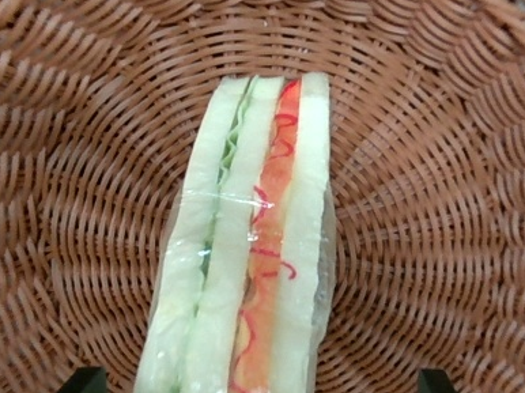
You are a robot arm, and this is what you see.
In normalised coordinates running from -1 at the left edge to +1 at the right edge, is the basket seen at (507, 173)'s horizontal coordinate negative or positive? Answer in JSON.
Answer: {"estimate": "positive"}
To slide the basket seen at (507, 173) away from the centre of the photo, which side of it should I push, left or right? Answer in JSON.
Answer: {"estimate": "left"}
